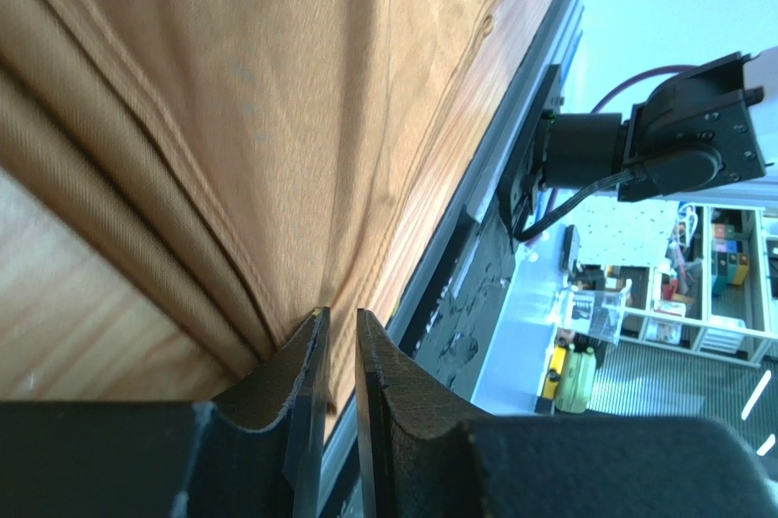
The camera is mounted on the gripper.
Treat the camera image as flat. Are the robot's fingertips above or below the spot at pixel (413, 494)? Above.
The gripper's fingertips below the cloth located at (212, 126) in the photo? Yes.
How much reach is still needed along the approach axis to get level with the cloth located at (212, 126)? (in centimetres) 1.0 centimetres.
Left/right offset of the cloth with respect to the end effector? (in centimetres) Left: 2.9 centimetres.
